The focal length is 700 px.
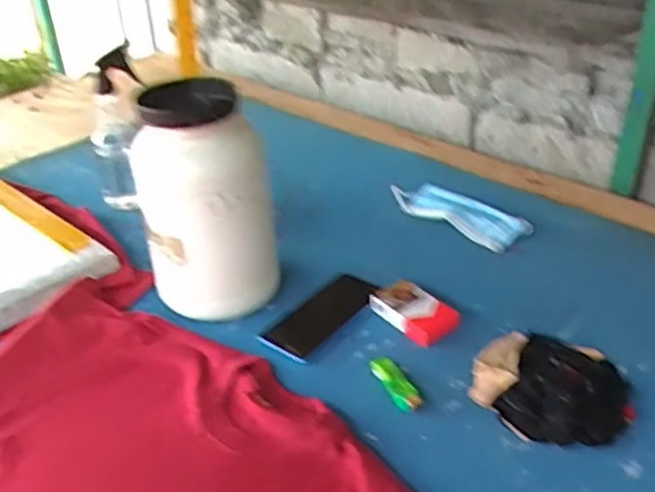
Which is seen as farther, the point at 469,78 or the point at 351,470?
the point at 469,78

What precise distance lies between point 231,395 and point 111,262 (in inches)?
12.37

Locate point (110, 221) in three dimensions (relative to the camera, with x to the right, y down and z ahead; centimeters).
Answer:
(-34.4, -3.8, 110.2)

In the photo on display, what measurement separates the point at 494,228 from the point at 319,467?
49.1 centimetres

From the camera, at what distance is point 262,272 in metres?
0.877

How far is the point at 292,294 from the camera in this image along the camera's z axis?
0.896m

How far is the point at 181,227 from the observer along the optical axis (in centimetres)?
78.0

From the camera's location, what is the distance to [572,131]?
1277 mm

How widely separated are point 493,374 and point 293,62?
1.173 meters

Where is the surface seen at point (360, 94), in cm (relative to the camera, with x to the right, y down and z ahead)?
(7.6, -34.7, 159.7)

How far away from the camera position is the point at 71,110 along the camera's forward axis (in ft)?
4.987

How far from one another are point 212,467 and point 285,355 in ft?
0.547

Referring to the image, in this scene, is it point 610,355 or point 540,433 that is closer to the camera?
point 540,433

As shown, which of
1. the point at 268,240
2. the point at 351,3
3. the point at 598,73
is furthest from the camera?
the point at 351,3

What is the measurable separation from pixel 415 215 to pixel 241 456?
509 mm

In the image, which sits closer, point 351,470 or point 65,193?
point 351,470

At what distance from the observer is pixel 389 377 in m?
0.755

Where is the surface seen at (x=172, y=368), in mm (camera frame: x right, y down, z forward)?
(-172, 136, 775)

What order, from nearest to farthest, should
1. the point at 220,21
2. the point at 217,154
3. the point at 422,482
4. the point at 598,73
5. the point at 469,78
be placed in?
the point at 422,482, the point at 217,154, the point at 598,73, the point at 469,78, the point at 220,21

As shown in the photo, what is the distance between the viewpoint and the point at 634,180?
1.178m

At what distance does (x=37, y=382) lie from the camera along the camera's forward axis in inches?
29.88

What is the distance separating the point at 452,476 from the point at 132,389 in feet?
1.151

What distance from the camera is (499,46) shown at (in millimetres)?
1290
